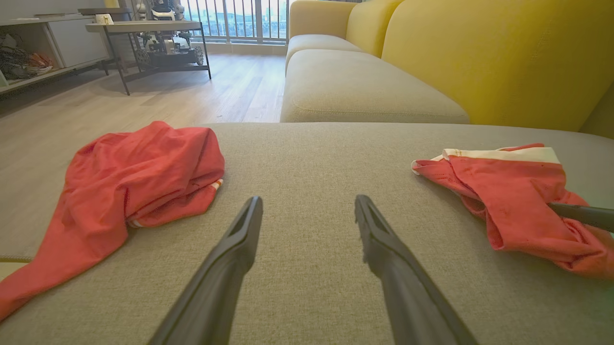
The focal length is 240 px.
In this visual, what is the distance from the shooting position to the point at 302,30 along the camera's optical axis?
2.377 metres

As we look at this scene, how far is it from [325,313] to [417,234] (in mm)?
117

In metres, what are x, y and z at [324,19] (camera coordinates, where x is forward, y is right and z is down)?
(2.289, 0.193, -1.450)

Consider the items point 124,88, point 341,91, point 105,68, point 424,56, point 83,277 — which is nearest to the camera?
point 83,277

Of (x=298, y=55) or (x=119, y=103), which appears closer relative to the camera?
(x=298, y=55)

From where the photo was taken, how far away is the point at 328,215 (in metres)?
0.244

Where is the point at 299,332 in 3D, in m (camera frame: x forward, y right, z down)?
(0.164, -0.003, 0.119)

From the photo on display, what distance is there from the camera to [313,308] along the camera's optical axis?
0.576 ft

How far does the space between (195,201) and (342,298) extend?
16.9 centimetres

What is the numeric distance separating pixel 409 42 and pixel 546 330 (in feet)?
4.005

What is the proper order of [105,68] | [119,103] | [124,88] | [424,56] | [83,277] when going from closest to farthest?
1. [83,277]
2. [424,56]
3. [119,103]
4. [124,88]
5. [105,68]

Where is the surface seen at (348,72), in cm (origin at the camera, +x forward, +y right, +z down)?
(93.1, 17.5, -37.4)

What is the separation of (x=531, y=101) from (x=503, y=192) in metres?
0.589

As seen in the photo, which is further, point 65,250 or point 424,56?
point 424,56

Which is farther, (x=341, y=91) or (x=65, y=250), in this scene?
(x=341, y=91)

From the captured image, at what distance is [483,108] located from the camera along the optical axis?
0.664m

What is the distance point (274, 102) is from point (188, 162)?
4.830 ft

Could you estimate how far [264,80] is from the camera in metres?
2.078

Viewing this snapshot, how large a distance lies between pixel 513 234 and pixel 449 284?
66mm

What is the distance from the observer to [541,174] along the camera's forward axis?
0.804 ft

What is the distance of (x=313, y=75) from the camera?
0.873 m

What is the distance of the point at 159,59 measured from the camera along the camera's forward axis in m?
2.208

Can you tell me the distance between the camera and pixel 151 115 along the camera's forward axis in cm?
138.8
